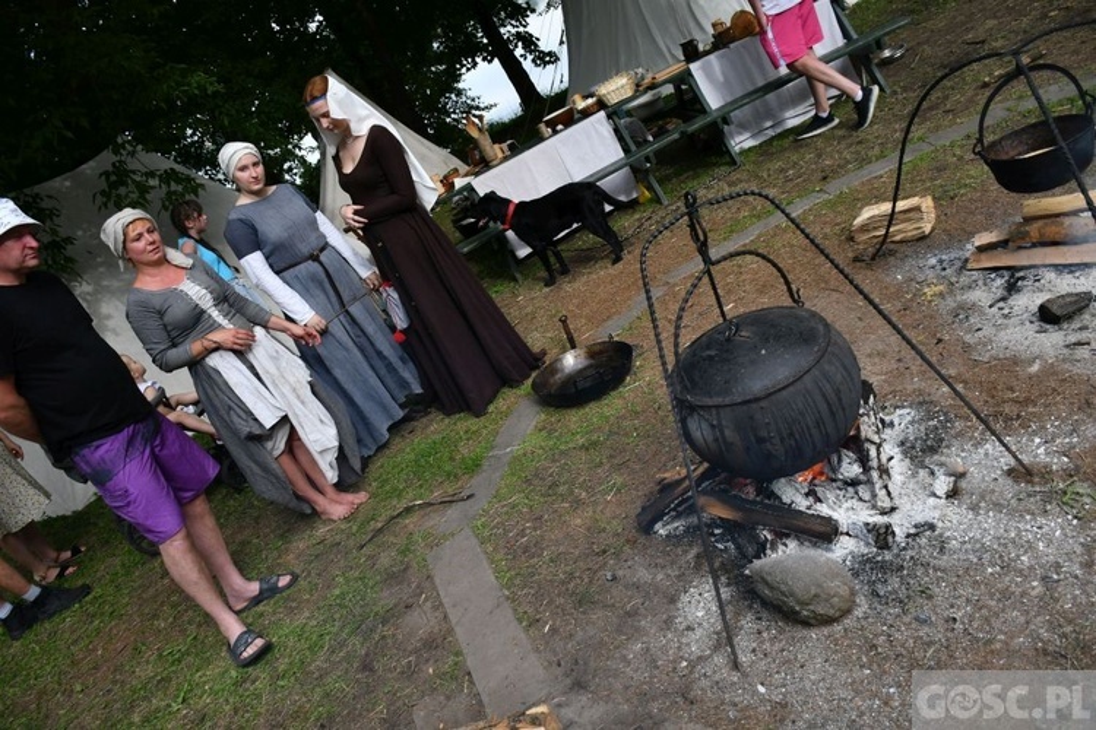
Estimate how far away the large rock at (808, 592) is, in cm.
226.4
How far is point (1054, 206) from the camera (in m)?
3.463
